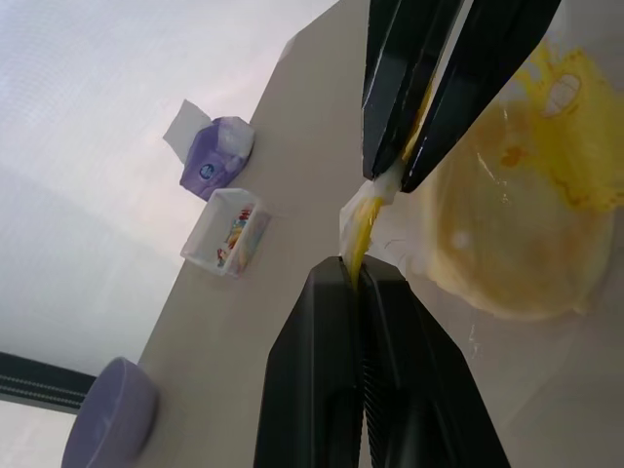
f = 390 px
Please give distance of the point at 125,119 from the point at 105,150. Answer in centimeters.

7.4 centimeters.

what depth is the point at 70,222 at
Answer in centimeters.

74.0 centimeters.

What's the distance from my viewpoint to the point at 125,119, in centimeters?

77.1 centimeters.

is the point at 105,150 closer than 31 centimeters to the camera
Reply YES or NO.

NO.

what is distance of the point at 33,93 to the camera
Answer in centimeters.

68.4 centimeters.

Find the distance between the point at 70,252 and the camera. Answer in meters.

0.745 meters.

